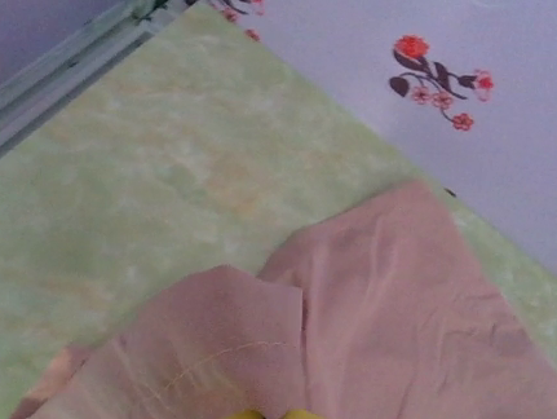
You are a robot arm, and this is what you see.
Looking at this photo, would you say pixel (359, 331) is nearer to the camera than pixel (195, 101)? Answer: yes
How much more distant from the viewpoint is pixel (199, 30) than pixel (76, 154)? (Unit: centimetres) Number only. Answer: 13.2
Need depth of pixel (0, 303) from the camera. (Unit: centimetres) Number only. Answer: 33.1
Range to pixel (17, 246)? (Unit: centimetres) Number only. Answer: 35.5
